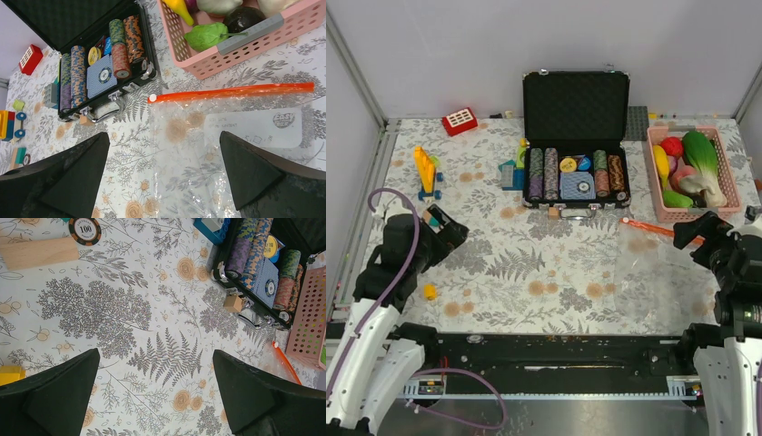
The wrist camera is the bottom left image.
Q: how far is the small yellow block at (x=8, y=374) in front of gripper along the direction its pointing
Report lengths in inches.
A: 0.3 inches
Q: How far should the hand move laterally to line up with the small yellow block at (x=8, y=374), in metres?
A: left: 0.149 metres
